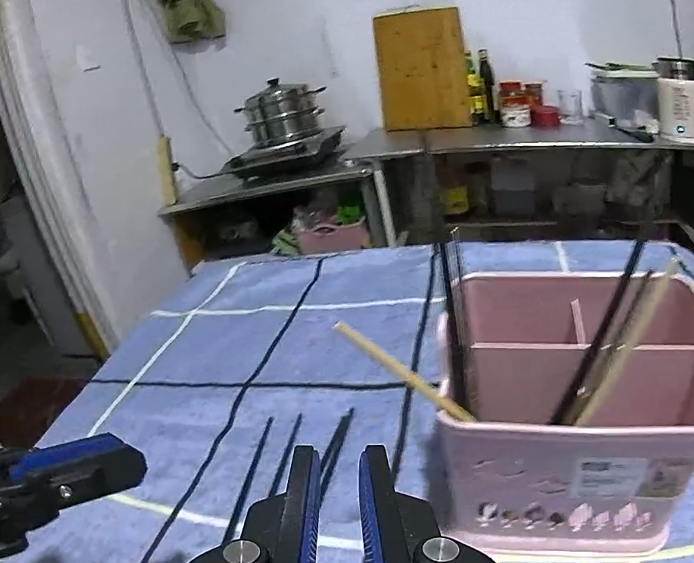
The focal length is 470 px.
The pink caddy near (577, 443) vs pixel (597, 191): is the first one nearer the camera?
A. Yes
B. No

A

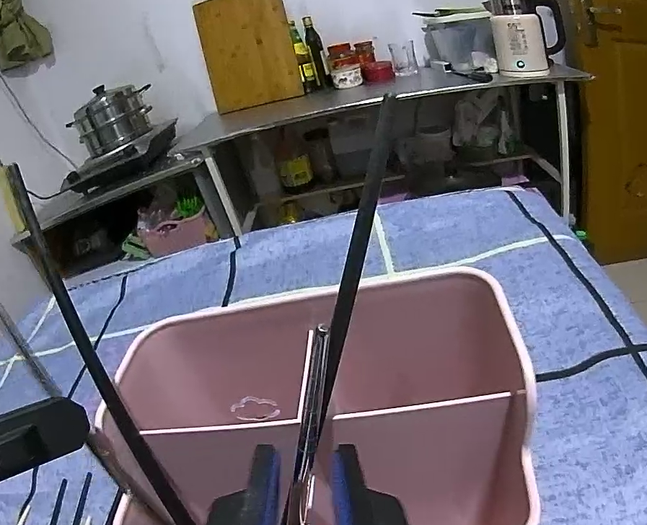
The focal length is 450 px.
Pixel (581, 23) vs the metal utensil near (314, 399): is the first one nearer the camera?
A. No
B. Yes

A

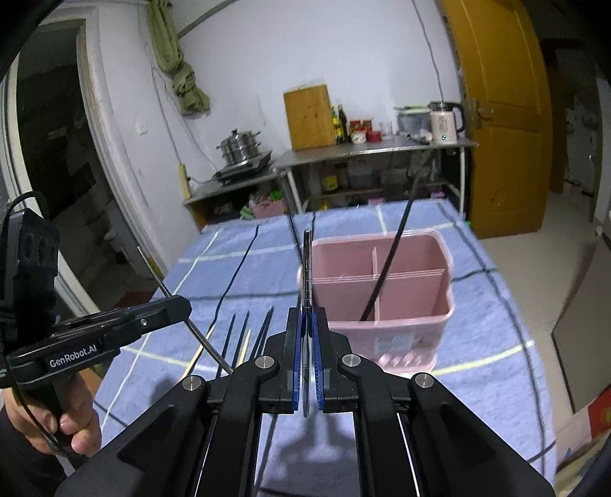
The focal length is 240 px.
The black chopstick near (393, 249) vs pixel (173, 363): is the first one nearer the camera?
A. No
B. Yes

B

